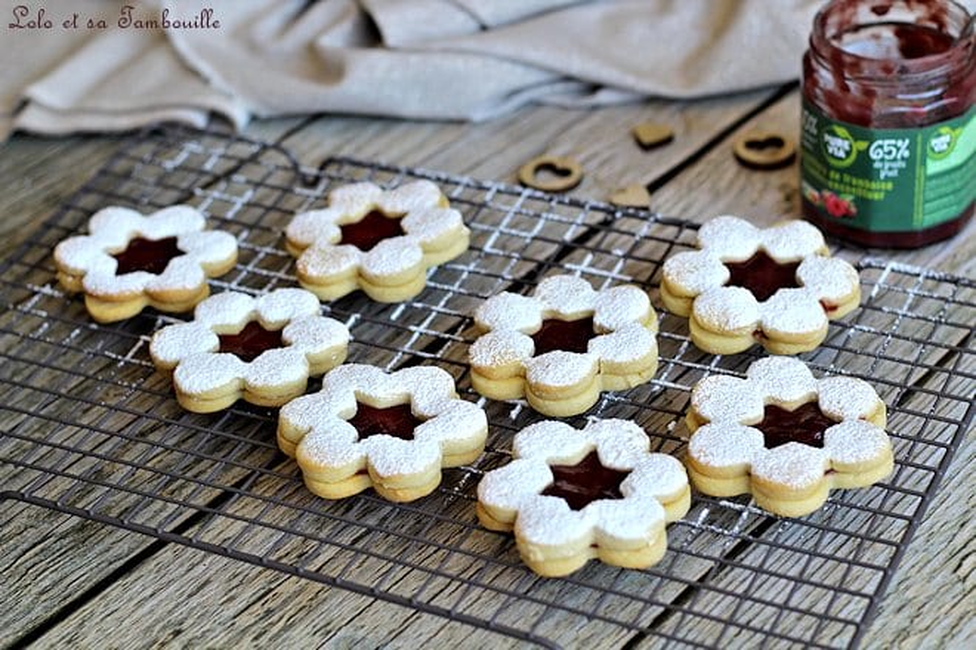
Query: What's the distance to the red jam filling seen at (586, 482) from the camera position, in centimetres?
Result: 54.5 centimetres
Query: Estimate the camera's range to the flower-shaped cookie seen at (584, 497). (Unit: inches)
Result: 21.3 inches
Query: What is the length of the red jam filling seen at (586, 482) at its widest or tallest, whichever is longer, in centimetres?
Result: 2.1 centimetres
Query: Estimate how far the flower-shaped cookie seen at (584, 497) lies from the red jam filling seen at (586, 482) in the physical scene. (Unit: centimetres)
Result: 0.5 centimetres
